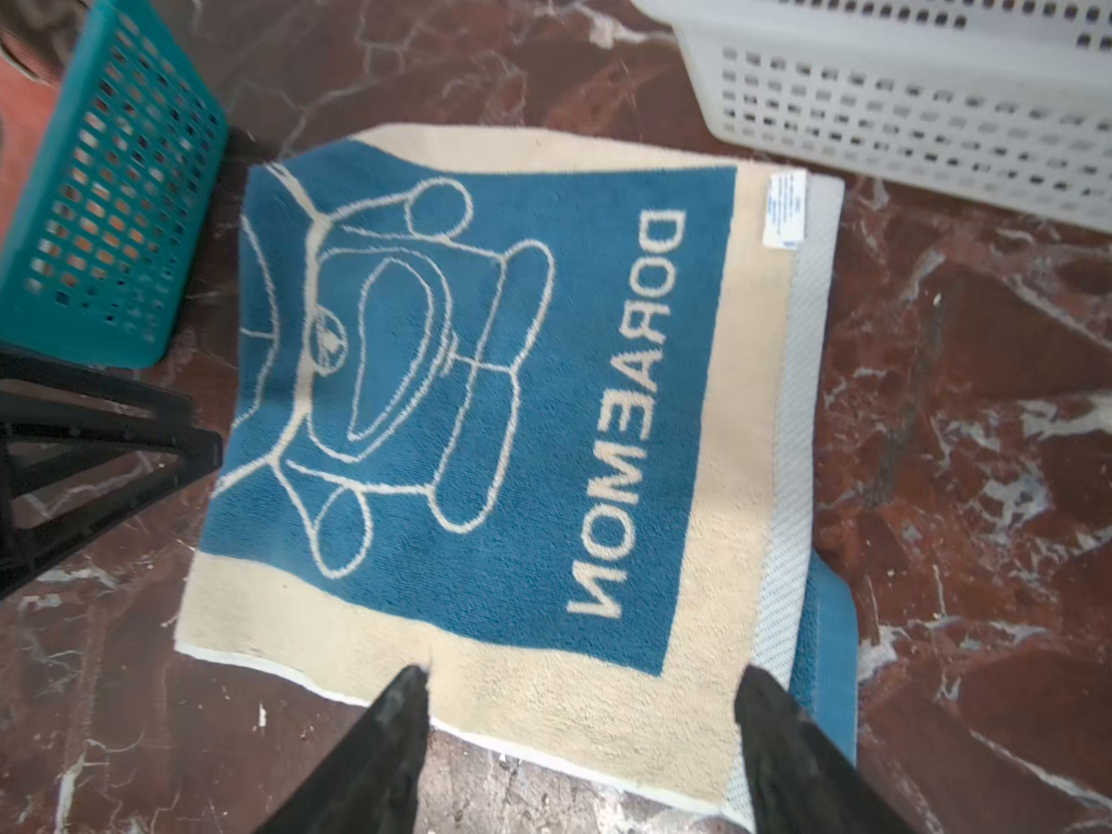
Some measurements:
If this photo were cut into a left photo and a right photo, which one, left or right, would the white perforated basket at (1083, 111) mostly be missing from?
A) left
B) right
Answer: A) left
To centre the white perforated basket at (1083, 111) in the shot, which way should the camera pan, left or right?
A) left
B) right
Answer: B) right
